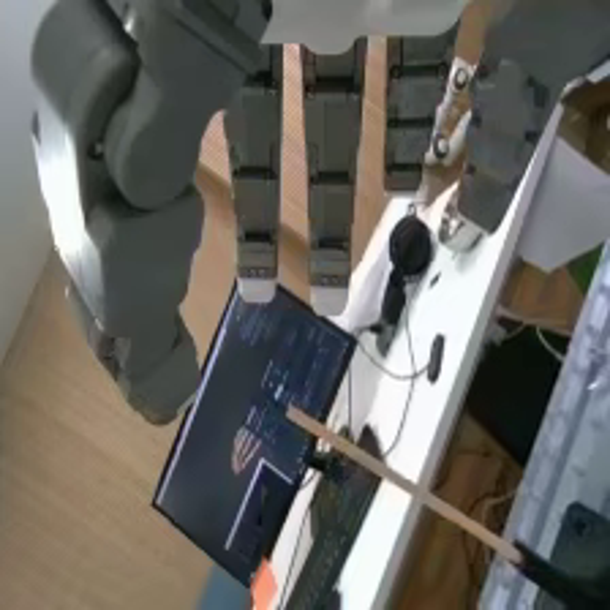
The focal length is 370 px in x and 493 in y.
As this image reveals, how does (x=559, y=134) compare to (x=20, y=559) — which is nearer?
(x=559, y=134)

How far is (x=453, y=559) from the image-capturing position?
152.5 cm

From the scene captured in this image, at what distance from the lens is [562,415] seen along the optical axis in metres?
0.266

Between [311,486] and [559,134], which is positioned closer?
[311,486]

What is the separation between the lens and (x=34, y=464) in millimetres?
2544

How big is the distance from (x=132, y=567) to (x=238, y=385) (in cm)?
227.4

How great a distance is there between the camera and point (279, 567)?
111.4 centimetres

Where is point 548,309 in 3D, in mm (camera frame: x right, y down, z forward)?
(1015, 18, 1568)

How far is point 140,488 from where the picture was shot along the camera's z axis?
8.454ft

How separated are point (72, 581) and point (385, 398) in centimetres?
277.8

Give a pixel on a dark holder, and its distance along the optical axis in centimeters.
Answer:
(559, 578), 19.1 centimeters

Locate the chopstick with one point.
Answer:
(407,486)

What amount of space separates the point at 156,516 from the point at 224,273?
135.6 centimetres

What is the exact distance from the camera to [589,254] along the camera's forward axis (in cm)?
99.8

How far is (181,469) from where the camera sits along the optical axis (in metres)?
0.953

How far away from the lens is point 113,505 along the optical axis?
2563 mm

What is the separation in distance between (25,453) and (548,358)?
3098 mm

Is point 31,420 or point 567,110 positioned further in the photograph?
point 31,420

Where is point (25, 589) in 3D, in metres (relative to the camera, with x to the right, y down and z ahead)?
(-1.908, 1.453, 2.504)
